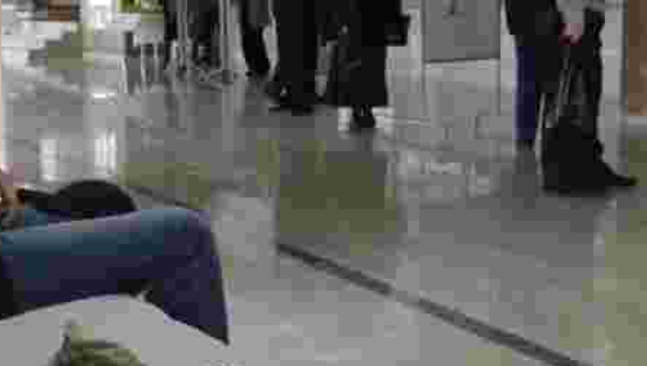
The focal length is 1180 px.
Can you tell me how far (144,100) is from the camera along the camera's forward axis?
9.59 m

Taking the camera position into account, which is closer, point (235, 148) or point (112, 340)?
point (112, 340)

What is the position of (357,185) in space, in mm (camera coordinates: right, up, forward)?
(148, -9, 5144)

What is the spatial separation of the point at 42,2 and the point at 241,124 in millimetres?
18861

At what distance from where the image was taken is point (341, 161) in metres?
5.87

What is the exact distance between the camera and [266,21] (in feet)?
40.7

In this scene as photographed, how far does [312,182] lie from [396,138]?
170cm

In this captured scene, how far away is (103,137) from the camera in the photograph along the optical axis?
23.1 feet

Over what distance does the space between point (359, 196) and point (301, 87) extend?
4.04 metres

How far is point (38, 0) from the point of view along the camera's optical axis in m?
25.2

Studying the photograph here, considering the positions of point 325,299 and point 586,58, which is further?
point 586,58

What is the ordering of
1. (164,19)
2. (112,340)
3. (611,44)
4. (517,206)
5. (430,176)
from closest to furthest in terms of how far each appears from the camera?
(112,340)
(517,206)
(430,176)
(611,44)
(164,19)

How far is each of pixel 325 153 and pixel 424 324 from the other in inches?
133

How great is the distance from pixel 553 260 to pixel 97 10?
1675 centimetres

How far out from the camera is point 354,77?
746 centimetres

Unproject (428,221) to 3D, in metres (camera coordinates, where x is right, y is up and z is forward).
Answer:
(0.38, -0.14, 4.26)

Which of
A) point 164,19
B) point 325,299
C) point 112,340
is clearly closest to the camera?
point 112,340

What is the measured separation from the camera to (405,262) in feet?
11.8

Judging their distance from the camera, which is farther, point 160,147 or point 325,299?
point 160,147

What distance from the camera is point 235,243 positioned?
3.90m

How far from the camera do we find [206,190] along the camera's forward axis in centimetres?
501

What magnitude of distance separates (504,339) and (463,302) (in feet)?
1.16

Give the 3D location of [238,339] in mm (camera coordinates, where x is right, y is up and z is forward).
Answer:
(-199, -366, 2769)
